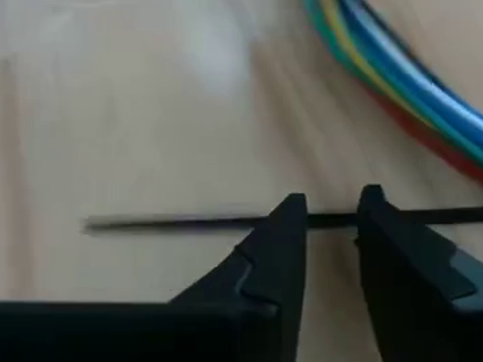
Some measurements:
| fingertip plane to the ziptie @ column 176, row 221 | 0.3 inches |
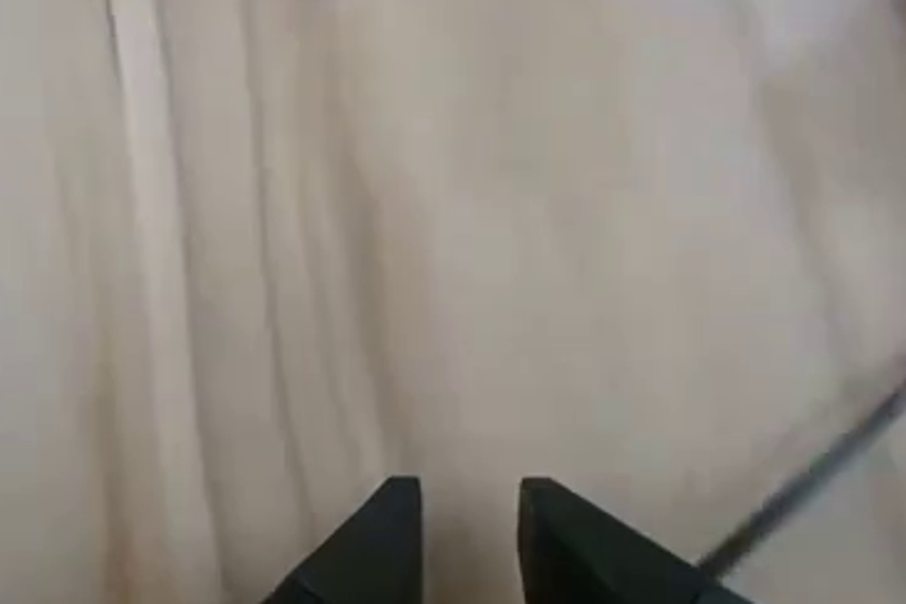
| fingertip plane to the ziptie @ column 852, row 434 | 1.9 inches |
